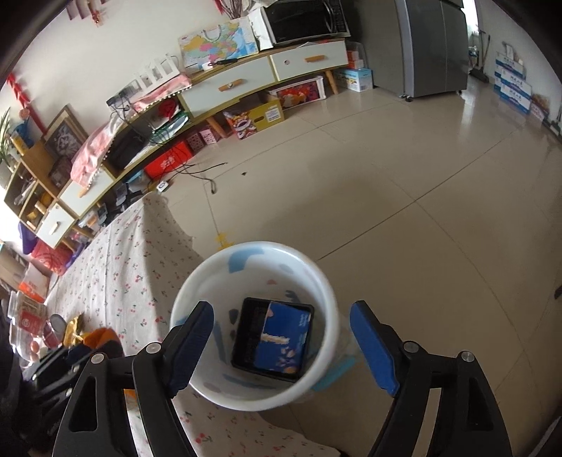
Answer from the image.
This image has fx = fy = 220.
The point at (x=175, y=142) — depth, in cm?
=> It's 99.3 cm away.
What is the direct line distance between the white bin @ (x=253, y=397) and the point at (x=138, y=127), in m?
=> About 1.330 m.
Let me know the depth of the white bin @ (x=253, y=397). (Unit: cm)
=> Depth: 17.6 cm.
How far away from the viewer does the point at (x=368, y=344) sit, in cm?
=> It's roughly 8.4 cm from the lens.
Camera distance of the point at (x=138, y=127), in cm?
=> The camera is 87.4 cm from the point at (x=138, y=127).
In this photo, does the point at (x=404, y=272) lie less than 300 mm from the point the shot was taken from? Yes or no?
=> No
